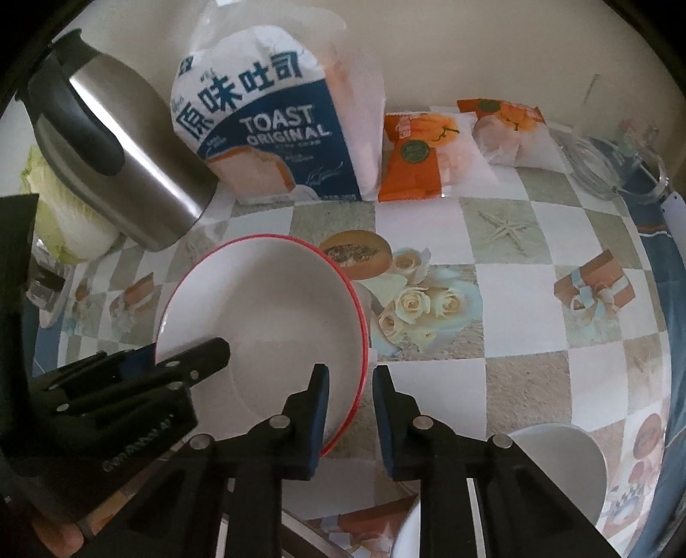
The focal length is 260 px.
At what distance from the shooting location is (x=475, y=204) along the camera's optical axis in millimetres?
176

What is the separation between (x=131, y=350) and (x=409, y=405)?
16.0 cm

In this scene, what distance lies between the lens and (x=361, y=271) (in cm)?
17.5

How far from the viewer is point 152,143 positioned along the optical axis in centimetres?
14.8

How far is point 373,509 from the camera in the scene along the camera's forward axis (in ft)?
0.407

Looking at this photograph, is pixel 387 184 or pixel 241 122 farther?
pixel 387 184

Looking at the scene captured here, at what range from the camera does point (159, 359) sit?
11.4 cm

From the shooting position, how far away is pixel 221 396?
13.4 cm

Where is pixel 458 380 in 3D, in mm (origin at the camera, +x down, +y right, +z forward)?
(46, 65, 141)

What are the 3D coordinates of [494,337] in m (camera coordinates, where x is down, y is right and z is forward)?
(0.022, 0.091, 0.144)

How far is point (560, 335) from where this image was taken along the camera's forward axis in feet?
0.439

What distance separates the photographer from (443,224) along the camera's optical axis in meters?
0.175

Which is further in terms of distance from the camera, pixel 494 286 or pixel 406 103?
pixel 406 103

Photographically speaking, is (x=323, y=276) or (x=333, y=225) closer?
(x=323, y=276)

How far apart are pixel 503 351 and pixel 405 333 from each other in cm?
6.5

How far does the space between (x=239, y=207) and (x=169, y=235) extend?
8.5 centimetres

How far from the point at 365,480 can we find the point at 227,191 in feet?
0.917

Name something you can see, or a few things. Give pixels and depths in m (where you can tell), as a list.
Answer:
- toast bag (275, 142): 0.136 m
- steel jug (129, 172)
- tabletop (515, 301): 0.148 m
- white bowl (570, 468)
